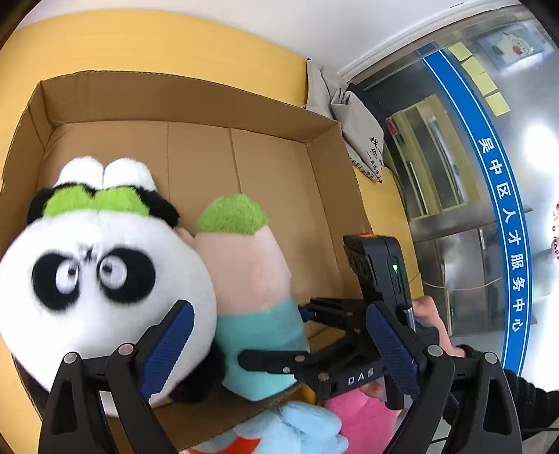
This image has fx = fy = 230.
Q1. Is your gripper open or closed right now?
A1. It's open.

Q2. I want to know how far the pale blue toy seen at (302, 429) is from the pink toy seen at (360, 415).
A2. 142 millimetres

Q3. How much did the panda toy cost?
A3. I can't tell from the photo.

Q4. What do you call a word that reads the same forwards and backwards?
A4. A word that reads the same in both directions is called a palindrome.

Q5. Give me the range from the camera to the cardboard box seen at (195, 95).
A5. 229 millimetres

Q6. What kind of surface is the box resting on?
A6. A yellowish, wood-like tabletop.

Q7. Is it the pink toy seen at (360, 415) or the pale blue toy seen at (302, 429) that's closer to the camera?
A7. the pale blue toy

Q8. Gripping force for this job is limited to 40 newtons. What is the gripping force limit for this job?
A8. 40 newtons.

